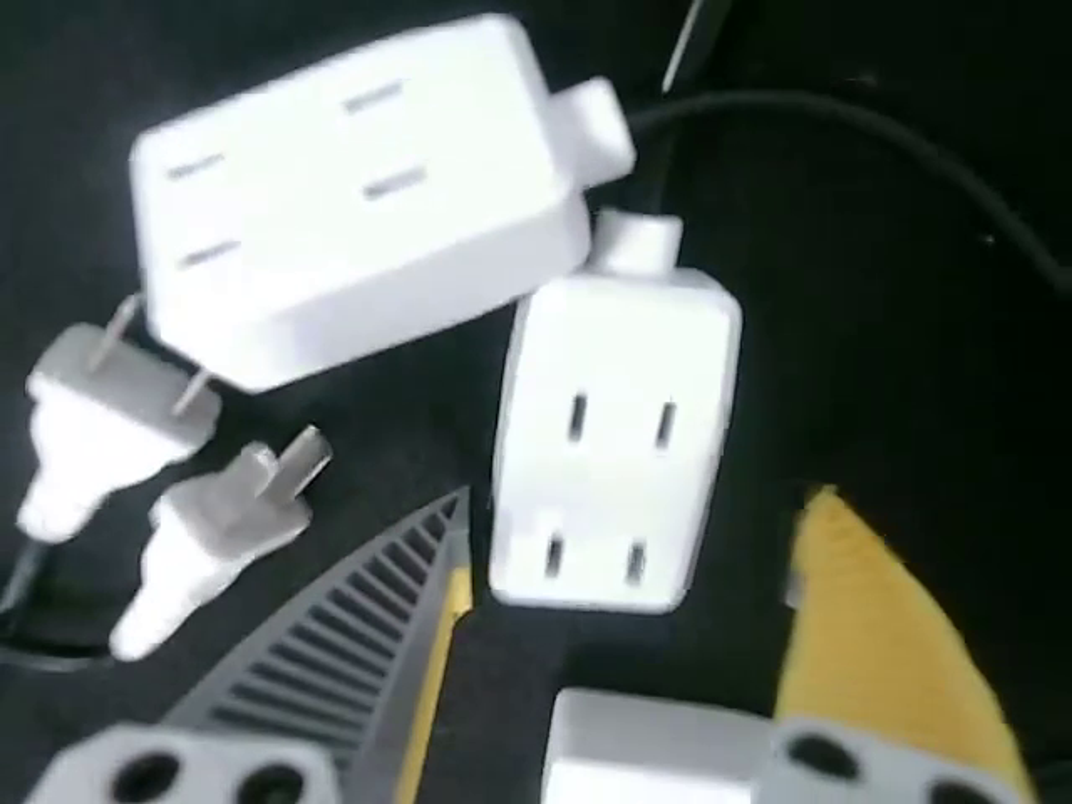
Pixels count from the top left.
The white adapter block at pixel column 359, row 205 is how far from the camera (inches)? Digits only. 3.4
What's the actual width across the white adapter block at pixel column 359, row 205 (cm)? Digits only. 3.3
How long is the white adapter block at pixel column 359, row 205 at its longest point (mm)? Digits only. 59
